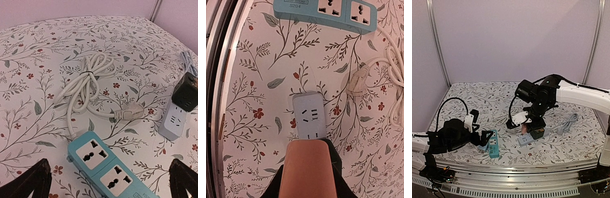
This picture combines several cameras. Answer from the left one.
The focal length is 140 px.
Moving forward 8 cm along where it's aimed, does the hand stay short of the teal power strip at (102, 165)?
Nope.
